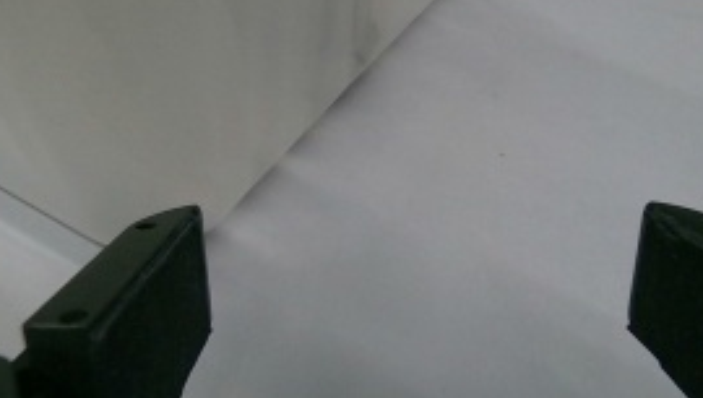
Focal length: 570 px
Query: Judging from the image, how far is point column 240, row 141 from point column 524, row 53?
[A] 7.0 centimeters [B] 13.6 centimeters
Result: [B] 13.6 centimeters
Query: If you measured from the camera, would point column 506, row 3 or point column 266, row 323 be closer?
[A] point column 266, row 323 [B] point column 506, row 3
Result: [A] point column 266, row 323
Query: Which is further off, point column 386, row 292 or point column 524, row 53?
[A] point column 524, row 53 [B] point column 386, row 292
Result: [A] point column 524, row 53
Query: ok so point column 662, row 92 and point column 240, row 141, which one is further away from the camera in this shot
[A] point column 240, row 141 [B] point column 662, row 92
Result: [B] point column 662, row 92
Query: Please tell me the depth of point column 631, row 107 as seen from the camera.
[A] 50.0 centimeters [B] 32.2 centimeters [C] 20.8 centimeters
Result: [C] 20.8 centimeters
